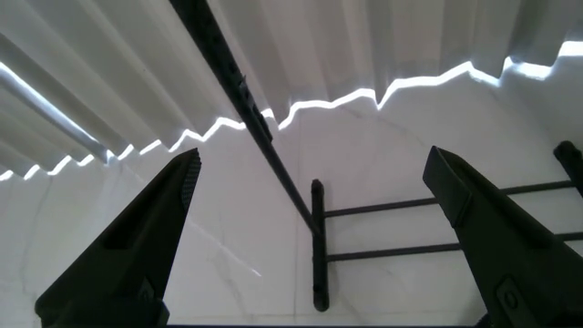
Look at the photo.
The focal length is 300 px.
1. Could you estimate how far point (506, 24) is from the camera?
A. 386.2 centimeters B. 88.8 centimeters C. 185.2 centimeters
B.
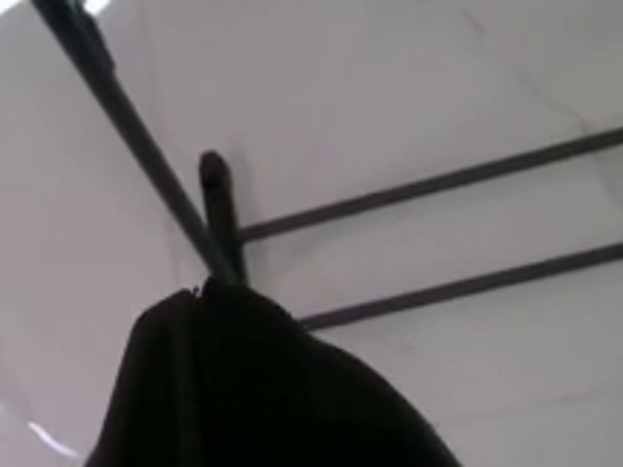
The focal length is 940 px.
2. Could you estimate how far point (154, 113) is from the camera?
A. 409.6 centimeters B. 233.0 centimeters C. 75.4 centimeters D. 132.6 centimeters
D.
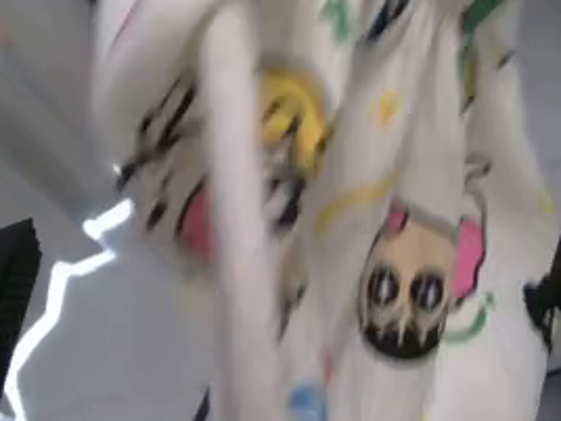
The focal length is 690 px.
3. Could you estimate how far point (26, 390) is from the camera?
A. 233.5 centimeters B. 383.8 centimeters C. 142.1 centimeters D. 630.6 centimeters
C.
